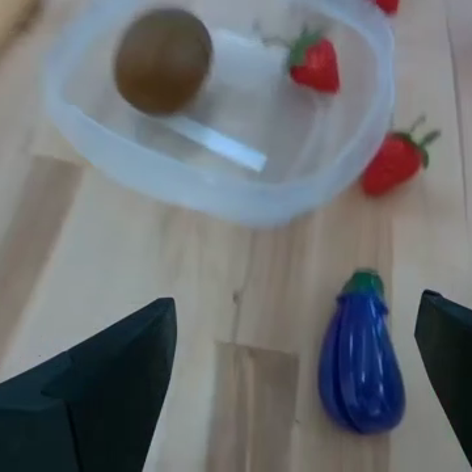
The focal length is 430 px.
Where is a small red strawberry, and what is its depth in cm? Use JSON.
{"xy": [400, 157], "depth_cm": 22.8}
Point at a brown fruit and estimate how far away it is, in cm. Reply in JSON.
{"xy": [164, 53], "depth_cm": 22.0}
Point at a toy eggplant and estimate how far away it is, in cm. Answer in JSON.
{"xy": [359, 375], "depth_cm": 16.9}
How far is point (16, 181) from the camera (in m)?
0.231
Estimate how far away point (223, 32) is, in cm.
30.1
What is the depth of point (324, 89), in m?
0.264
